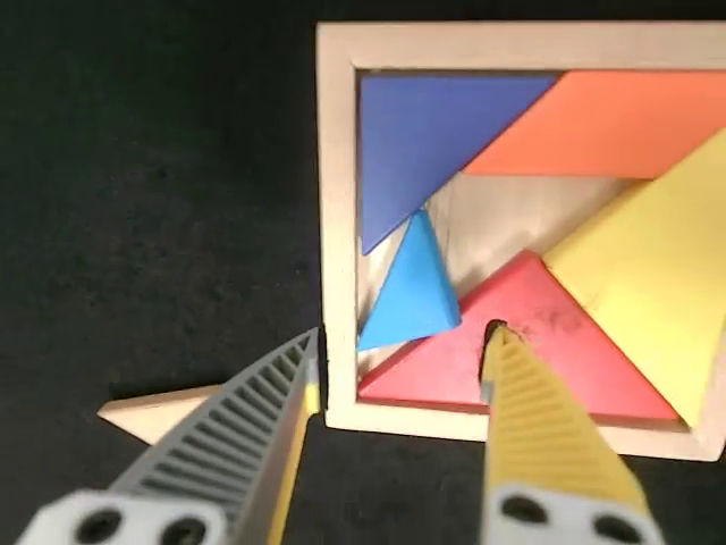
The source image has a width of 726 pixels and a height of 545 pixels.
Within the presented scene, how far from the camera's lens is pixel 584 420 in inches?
3.73

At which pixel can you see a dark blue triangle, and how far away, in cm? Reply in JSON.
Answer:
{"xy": [420, 136], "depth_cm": 14.2}

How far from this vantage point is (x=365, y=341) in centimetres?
16.2

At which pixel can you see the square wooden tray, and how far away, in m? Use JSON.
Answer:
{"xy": [338, 227], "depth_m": 0.153}

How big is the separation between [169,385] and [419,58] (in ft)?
0.448

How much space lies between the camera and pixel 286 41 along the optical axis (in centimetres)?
13.9

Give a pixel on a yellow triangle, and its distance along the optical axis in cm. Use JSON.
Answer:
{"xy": [658, 261], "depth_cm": 14.3}

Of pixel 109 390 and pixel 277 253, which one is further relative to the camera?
pixel 109 390

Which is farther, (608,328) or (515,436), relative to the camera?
(608,328)

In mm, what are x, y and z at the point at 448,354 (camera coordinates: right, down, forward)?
(27, 26, 160)

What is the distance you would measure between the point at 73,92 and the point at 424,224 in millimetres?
110

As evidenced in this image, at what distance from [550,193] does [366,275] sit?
0.058m

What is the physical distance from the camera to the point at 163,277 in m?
0.169

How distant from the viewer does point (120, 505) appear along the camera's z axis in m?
0.074

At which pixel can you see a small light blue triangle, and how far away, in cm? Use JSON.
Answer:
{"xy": [411, 290], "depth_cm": 15.5}

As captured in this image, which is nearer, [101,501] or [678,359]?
[101,501]

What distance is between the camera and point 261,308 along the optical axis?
168mm

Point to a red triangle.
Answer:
[537, 345]

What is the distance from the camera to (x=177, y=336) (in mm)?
176

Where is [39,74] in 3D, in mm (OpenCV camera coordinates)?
(-94, -58, 150)

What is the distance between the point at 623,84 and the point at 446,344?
3.37 inches

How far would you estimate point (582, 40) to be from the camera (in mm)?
129
